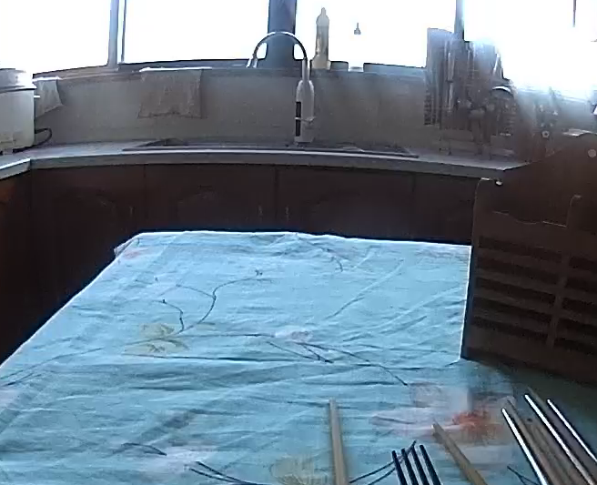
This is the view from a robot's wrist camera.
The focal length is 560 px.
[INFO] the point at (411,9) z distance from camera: 2.02m
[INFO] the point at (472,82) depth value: 1.71m
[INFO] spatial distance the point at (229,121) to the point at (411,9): 0.82m
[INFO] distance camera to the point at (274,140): 1.93m
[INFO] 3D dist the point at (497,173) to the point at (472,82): 0.47m
